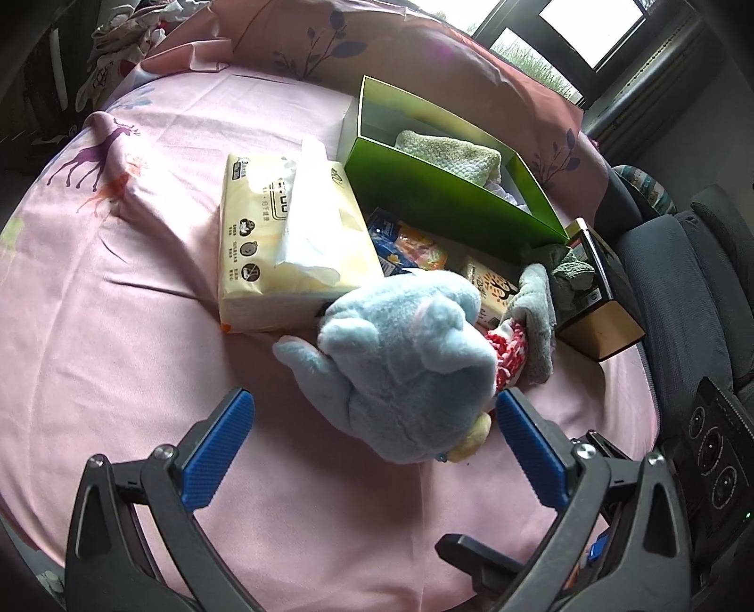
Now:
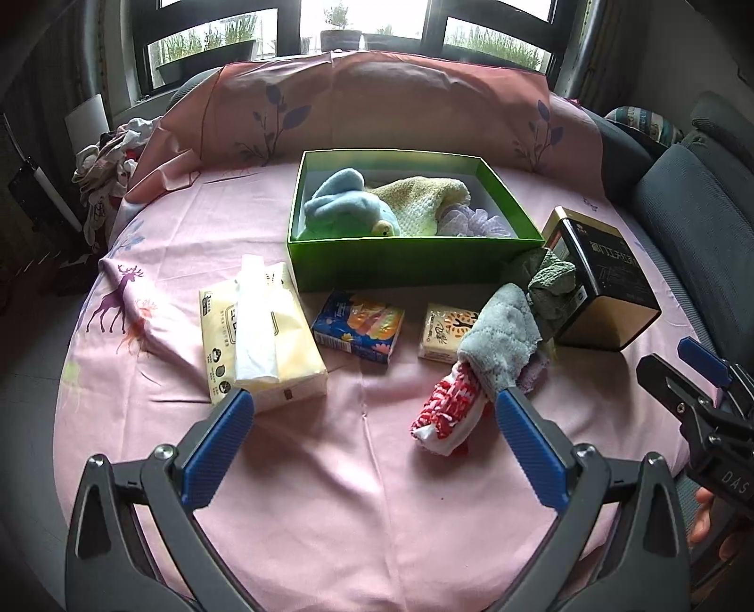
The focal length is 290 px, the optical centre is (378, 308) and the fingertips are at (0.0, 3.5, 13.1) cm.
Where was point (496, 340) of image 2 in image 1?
[545, 306]
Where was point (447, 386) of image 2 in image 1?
[501, 341]
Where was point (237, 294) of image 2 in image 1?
[287, 171]
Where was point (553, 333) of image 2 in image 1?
[560, 324]
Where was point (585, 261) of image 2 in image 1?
[601, 269]
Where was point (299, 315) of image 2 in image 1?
[357, 217]
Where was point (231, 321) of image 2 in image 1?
[278, 193]
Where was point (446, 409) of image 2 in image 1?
[507, 364]
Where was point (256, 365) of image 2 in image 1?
[315, 250]
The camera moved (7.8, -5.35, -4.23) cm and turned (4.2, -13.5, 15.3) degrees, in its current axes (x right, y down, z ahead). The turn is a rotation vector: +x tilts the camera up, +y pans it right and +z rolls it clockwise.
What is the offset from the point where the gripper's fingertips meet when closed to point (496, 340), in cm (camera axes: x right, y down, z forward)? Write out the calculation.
Match in image 1: (545, 306)
Lens distortion: too large to triangulate
Depth by eye ≈ 20.8 cm
Right of the camera ≈ 9.1 cm
Down from the camera ≈ 2.5 cm
From the fingertips = (right, down, depth) - fingertips = (9.1, 2.5, 20.8) - (0.0, 3.5, 13.1) = (9.1, -1.0, 7.7) cm
If I closed now, would that point be between the fingertips? no
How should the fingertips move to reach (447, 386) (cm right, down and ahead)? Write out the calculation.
Match in image 1: (501, 341)
Lens distortion: small
Corrected for the turn = (501, 341) rotated by (-4.2, 13.5, -15.3) degrees = (602, 320)
Disparity in x = 602 - 447 = 155 px
Pixels from centre = 602 - 378 = 224 px
Depth = (focal length * move right - pixels from centre * move ahead) / disparity = (290 * 7.8 - 224 * (-4.23)) / 155 = (2262 - (-947.52)) / 155 = 3209.52 / 155 = 20.7 cm
Right of the camera ≈ 5.2 cm
Down from the camera ≈ 5.8 cm
From the fingertips = (right, down, depth) - fingertips = (5.2, 5.8, 20.7) - (0.0, 3.5, 13.1) = (5.2, 2.3, 7.6) cm
If I closed now, would that point be between the fingertips? no
